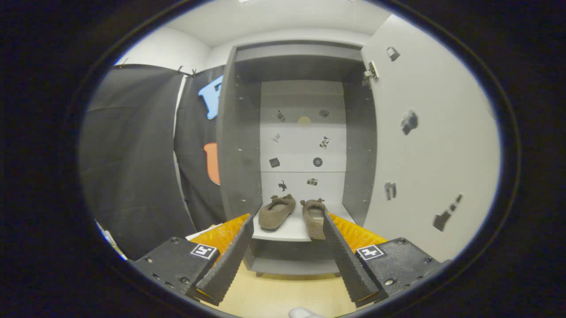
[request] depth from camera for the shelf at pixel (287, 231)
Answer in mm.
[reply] 353 mm
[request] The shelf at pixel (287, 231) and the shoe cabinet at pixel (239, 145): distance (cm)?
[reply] 30.6 cm
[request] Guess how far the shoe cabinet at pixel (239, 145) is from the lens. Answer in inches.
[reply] 14.6 in
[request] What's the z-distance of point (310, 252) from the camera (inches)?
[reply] 17.4 in
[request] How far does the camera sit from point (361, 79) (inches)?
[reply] 12.2 in
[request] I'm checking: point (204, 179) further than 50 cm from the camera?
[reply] yes
